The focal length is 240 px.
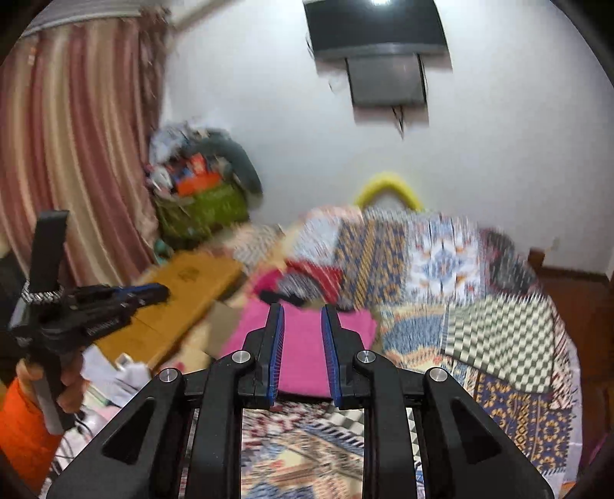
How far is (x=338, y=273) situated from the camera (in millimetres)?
593

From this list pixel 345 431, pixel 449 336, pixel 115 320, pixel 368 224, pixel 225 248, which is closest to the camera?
pixel 115 320

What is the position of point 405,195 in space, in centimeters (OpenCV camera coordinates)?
(60.3, -34.1, 124.5)

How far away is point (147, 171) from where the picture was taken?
1454 millimetres

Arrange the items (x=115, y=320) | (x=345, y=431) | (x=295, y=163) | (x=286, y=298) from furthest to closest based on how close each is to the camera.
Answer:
(x=295, y=163) → (x=286, y=298) → (x=345, y=431) → (x=115, y=320)

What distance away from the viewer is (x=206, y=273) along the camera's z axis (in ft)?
2.444

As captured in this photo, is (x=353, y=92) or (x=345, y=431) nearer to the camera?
(x=345, y=431)

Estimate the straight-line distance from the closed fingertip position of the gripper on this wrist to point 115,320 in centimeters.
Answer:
14.4

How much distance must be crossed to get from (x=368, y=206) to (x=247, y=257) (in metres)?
0.860

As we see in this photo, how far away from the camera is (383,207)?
4.443 ft

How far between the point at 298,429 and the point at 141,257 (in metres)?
1.583

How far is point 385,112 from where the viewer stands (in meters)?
1.063

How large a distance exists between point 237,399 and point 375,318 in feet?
1.302

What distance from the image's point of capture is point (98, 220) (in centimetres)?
111.1

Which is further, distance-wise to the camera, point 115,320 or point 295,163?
point 295,163

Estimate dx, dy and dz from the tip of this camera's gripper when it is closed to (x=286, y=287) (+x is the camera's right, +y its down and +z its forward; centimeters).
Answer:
(-3.4, 4.3, 44.5)

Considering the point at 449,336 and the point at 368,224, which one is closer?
the point at 449,336

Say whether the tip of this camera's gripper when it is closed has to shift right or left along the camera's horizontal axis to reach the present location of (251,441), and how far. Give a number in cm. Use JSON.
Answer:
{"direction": "left", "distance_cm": 7.1}

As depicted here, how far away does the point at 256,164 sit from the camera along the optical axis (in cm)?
156.0

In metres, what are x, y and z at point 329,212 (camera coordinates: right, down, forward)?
(0.091, -0.133, 0.735)

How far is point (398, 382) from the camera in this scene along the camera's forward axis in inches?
2.44

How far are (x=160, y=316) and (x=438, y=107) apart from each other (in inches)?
59.60

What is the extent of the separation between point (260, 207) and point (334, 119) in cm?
84.9

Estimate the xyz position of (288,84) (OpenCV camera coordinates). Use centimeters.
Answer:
(-7.2, -103.3, 117.2)

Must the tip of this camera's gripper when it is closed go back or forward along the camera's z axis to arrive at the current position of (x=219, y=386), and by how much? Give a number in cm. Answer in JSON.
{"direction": "back", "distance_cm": 6.8}

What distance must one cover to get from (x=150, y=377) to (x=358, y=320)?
0.474 metres

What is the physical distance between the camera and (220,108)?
1418 millimetres
